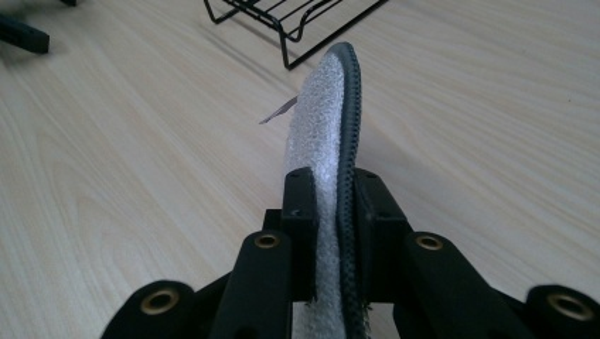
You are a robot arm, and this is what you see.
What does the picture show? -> A black robotic gripper holds a light grey fuzzy object with a dark stitched edge above a pale wood-grain surface, with part of a black wire rack behind.
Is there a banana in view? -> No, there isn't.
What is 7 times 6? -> It's 42.
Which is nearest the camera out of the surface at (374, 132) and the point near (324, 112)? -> The point near (324, 112).
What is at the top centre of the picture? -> It is part of a black wire rack or basket.
